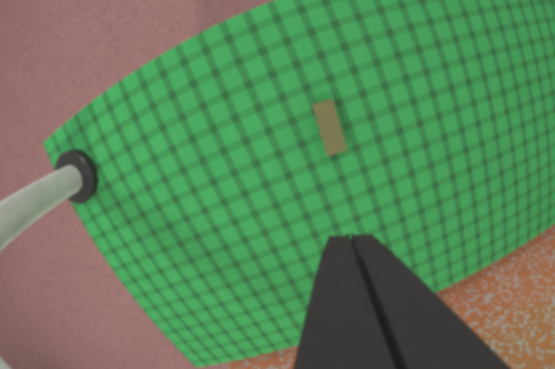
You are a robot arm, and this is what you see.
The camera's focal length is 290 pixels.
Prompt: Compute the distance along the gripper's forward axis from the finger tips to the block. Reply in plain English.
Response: The remaining forward travel before the fingers are even with the block is 28 cm.

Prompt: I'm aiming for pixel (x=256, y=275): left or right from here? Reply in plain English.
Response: In this image, pixel (x=256, y=275) sits on the gripper's left.

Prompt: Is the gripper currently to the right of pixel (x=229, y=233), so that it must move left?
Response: yep

